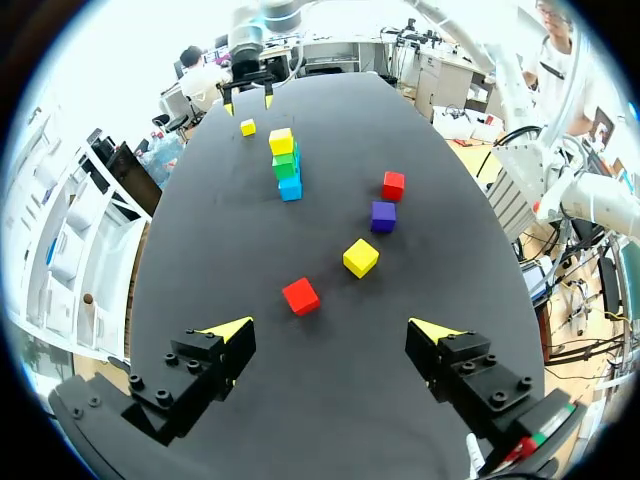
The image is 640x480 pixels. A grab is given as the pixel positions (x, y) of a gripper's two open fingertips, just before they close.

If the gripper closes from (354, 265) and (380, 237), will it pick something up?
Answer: No

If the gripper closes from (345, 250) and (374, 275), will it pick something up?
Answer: Yes

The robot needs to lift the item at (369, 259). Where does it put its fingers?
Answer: [[357, 290], [361, 236]]

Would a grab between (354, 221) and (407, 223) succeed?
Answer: Yes

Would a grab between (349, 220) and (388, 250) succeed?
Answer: No

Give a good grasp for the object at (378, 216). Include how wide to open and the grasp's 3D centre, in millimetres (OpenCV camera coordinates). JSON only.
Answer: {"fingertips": [[362, 219], [399, 221]], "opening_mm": 53, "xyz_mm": [72, -34, 287]}

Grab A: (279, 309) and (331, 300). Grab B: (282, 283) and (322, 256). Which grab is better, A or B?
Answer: A

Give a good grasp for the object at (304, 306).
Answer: [[285, 309], [322, 289]]

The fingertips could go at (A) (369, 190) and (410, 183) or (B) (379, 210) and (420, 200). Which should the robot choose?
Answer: A

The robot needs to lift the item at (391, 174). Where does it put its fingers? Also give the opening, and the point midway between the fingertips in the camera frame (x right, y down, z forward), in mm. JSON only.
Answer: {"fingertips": [[376, 187], [407, 192]], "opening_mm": 50, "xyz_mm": [98, -86, 314]}

